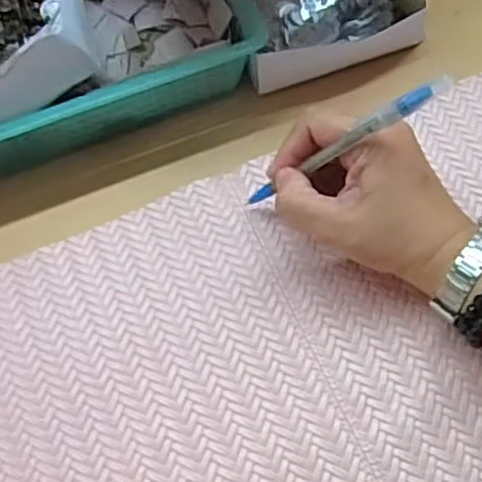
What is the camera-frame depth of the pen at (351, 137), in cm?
36.4
